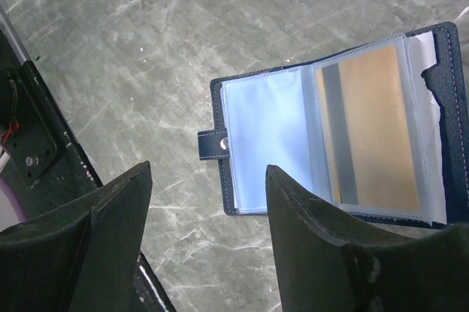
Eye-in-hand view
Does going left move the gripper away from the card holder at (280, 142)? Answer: Yes
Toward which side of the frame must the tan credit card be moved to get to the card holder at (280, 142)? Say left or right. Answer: Left
